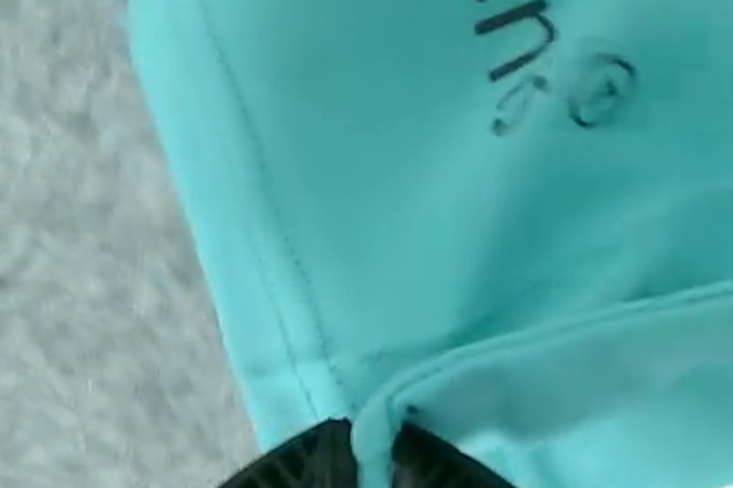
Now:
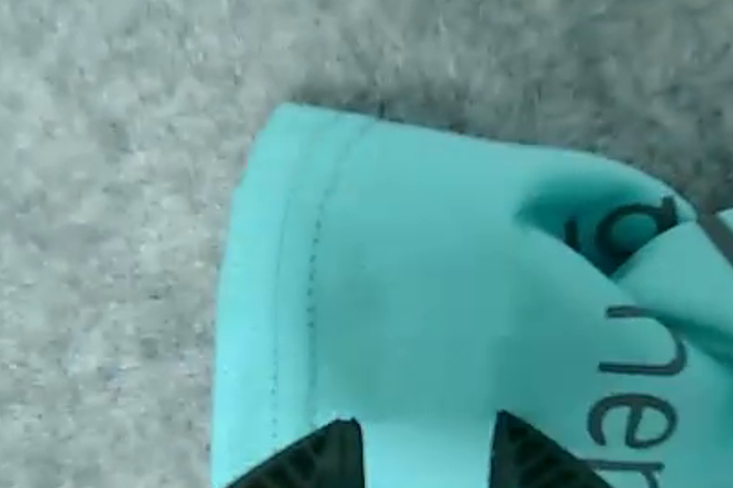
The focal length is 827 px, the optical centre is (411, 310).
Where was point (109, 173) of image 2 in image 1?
[103, 144]
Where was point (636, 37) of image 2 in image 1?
out of view
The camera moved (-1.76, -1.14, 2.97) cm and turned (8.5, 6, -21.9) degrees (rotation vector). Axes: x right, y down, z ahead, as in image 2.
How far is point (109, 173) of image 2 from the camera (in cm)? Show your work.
Match in image 1: (103, 144)
Lens distortion: small
Without the rotation = (103, 144) rotated by (-8.5, -6, 21.9) degrees = (76, 142)
Parallax in x = 76 - 109 = -33 px
Pixels from centre = 76 - 411 = -335 px
Depth = (focal length * move right - pixels from centre * move ahead) / parallax = (827 * (-1.76) - (-335) * 2.97) / (-33) = (-1455.52 - (-994.95)) / (-33) = -460.57 / (-33) = 14.0 cm
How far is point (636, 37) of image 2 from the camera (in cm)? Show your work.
Match in image 1: out of view, so can't triangulate
Depth by eye ≈ 14.0 cm
